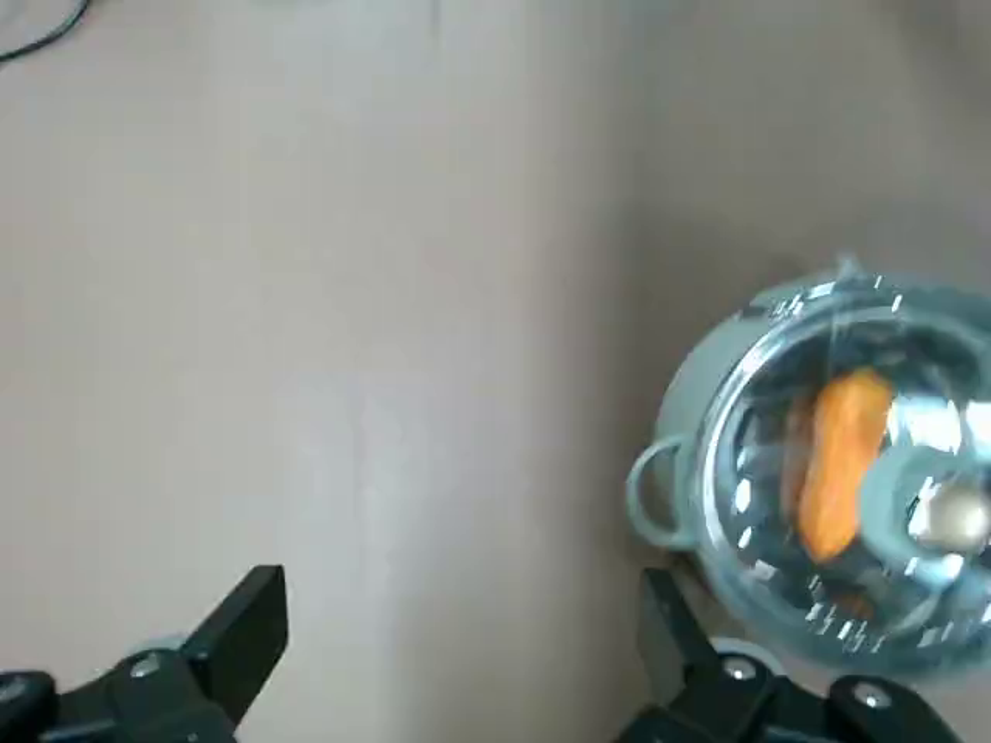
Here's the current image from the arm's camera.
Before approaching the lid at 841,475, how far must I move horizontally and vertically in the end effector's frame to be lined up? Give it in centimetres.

Right by 23.9 centimetres; down by 4.7 centimetres.

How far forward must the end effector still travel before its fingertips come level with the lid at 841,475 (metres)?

0.253 metres.

